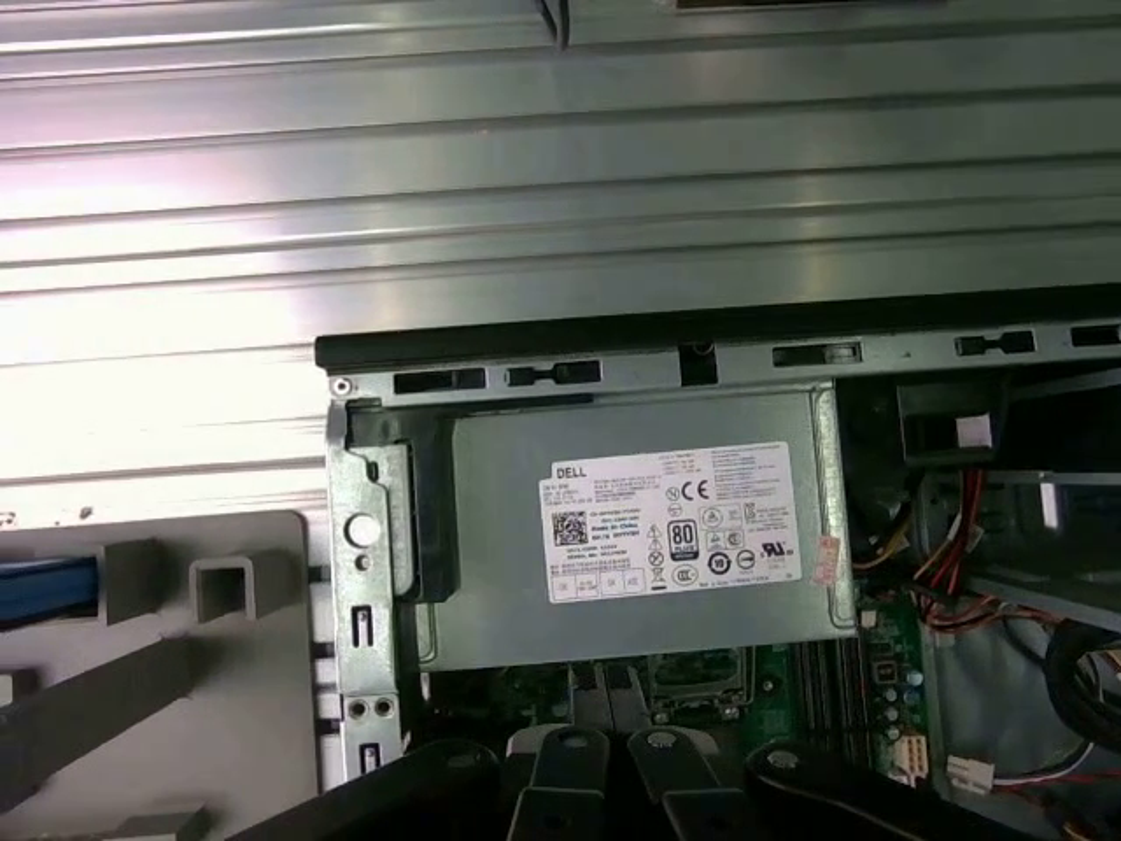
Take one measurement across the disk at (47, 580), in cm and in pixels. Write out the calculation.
Real span ≈ 2.6 cm
Edge pixels: (46, 559), (51, 618)
Apparent span = √((51 - 46)² + (618 - 559)²) = 59 px
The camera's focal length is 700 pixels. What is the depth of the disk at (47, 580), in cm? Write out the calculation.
Depth = focal length · real span / apparent span = 700 · 2.6 / 59 = 30.8 cm
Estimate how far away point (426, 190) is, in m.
0.377
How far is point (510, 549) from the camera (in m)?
0.210
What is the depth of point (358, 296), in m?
0.373
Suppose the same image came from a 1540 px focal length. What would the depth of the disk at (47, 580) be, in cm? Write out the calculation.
Depth = focal length · real span / apparent span = 1540 · 2.6 / 59 = 67.9 cm
